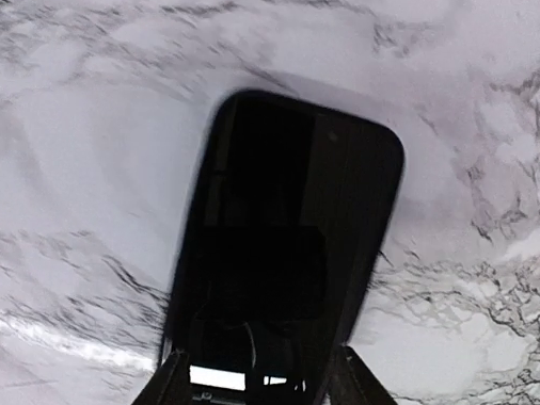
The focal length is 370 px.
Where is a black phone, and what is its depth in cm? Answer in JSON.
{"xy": [299, 179], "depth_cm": 13.4}
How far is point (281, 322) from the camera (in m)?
0.139
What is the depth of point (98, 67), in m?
0.141
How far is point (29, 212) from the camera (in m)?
0.145
